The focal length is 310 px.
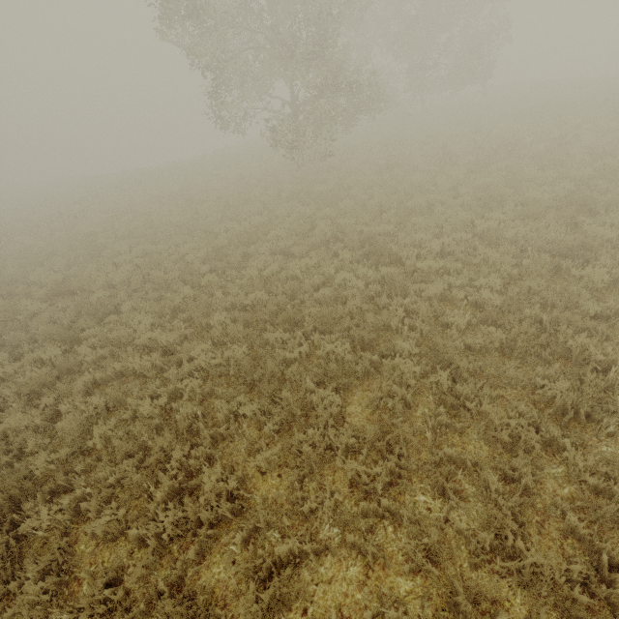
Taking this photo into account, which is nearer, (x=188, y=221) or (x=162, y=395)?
(x=162, y=395)

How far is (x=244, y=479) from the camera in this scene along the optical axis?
4.55 metres

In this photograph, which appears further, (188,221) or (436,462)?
(188,221)

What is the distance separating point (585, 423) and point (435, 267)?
462 cm

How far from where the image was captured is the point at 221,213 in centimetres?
1473

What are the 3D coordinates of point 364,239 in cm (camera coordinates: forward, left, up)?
(945, -167, 214)

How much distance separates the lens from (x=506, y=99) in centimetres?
2441

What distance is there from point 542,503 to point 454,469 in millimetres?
1080

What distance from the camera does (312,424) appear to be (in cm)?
501

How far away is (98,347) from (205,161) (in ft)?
88.1

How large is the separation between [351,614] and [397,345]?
3563 millimetres

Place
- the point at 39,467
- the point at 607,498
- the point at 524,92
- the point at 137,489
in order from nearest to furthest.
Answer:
the point at 607,498
the point at 137,489
the point at 39,467
the point at 524,92

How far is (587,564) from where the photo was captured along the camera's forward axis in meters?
3.04

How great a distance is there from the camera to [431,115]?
82.9 feet

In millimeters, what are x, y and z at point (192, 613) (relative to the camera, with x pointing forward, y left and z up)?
(3205, 1207, -3150)

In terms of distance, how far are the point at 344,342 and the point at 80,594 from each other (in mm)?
5154

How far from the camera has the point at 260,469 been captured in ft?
15.4

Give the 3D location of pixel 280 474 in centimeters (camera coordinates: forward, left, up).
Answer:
(457, 44, -244)

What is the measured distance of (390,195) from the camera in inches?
476

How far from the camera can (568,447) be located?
3.90 metres

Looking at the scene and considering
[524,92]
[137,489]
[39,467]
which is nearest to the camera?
[137,489]

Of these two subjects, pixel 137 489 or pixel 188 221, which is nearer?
pixel 137 489

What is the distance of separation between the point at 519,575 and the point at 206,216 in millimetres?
15689
